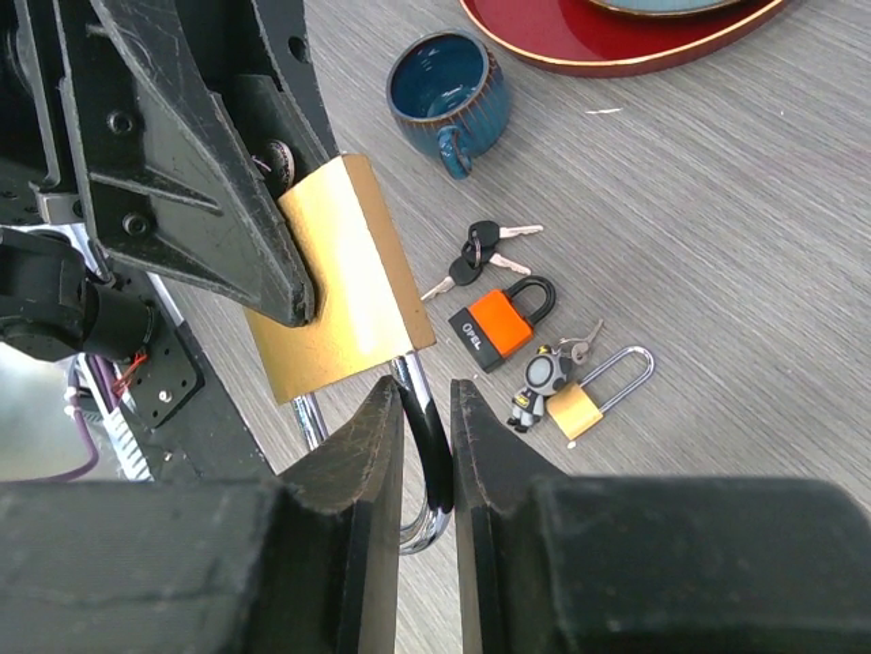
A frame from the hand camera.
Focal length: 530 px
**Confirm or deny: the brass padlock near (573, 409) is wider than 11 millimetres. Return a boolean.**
true

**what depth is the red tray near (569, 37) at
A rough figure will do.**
40 centimetres

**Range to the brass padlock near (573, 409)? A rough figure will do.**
33 centimetres

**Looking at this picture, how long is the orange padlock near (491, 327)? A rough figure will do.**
7 centimetres

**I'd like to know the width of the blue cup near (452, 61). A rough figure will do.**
9 centimetres

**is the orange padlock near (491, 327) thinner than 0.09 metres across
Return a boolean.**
true

